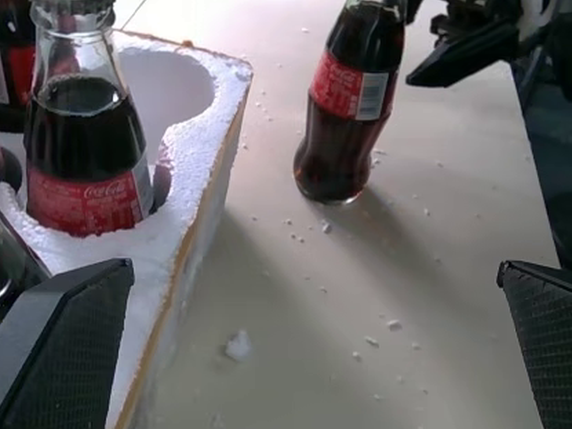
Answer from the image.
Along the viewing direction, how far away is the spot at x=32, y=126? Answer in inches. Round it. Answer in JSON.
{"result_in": 8}
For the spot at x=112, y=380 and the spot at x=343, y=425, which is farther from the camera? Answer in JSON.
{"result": "spot at x=343, y=425"}
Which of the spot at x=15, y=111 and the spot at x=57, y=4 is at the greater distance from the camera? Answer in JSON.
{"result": "spot at x=15, y=111"}
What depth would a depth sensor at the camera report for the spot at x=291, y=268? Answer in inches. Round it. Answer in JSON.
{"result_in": 14}
